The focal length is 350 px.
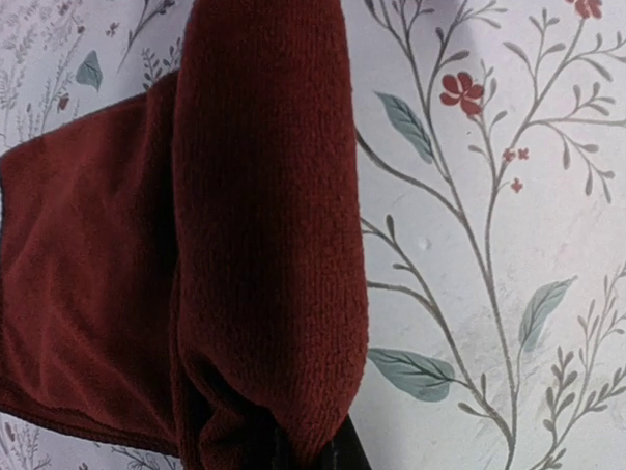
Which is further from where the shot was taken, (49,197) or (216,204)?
(49,197)

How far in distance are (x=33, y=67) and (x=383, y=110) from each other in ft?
0.789

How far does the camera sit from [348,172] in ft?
0.274

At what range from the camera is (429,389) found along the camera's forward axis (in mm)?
96

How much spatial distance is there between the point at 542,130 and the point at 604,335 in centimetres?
6.8

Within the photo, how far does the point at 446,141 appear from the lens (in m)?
0.101

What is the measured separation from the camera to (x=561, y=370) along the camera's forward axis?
85 mm

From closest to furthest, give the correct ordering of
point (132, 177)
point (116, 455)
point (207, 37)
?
point (207, 37) → point (132, 177) → point (116, 455)

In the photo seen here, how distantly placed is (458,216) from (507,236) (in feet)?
0.053

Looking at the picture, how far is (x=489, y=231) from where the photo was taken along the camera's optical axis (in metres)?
0.096

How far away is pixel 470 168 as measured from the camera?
0.098 m

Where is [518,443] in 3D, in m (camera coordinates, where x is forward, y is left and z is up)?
(0.086, -0.066, -0.066)

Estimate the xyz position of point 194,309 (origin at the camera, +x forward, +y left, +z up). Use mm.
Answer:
(82, 29, -18)

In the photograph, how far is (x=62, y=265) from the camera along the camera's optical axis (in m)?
0.121

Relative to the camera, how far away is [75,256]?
0.390 feet

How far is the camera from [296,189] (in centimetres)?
7.7

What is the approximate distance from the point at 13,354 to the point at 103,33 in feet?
0.596

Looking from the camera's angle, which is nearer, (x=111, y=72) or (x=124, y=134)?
(x=124, y=134)

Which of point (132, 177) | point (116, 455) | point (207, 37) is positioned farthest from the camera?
point (116, 455)

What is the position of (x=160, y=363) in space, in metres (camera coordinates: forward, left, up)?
(0.108, 0.052, -0.044)

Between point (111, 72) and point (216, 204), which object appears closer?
point (216, 204)

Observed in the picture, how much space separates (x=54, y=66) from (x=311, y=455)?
24.5 cm

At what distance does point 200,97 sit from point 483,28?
0.318 ft
